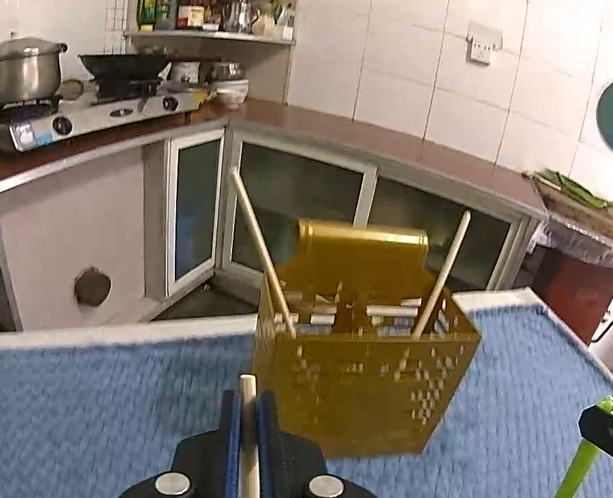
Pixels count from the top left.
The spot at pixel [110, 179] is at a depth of 110.3 centimeters.
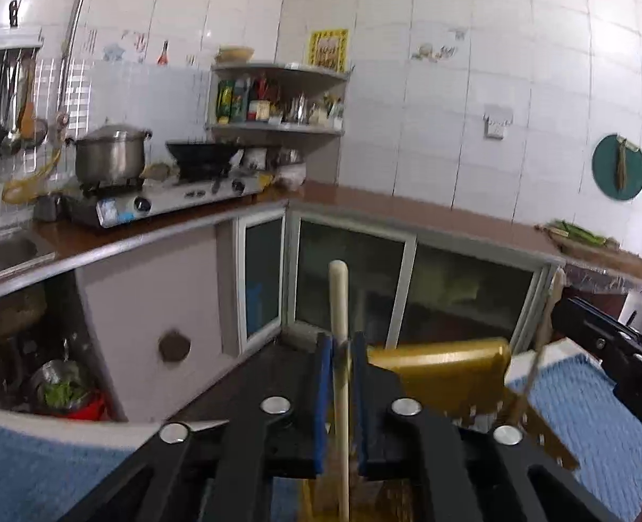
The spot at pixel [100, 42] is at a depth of 86.4 centimeters.
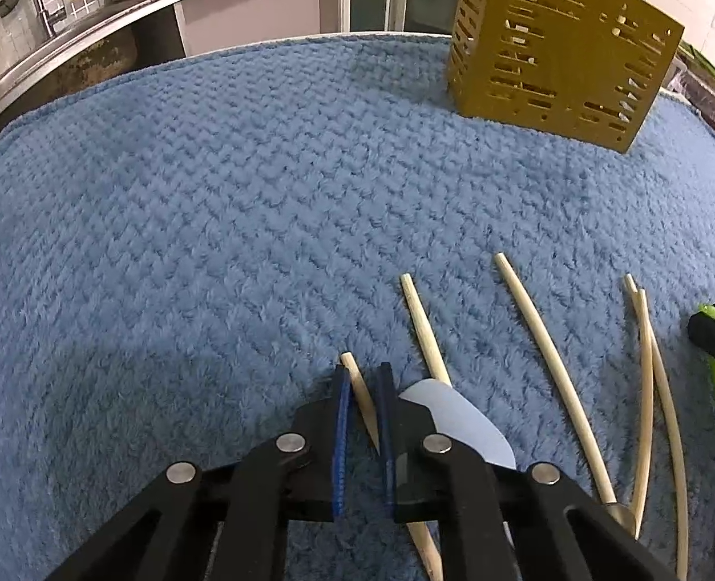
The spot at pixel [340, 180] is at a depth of 17.7 centimeters.
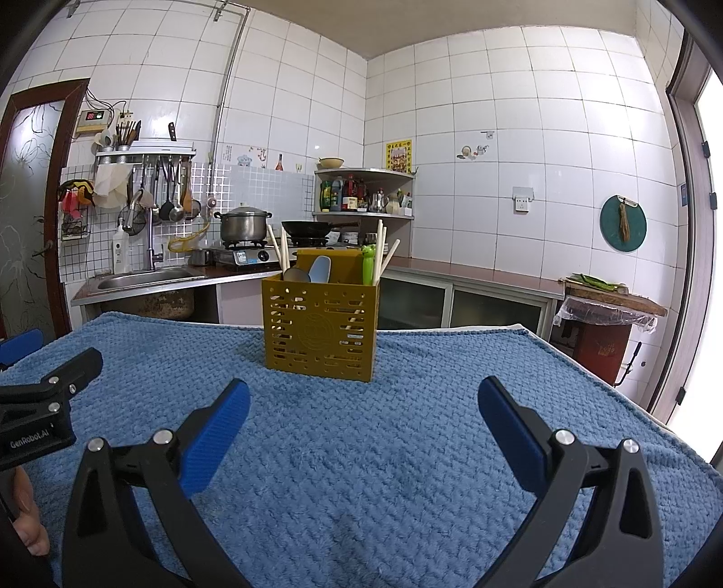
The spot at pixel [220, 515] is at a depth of 13.8 centimeters.
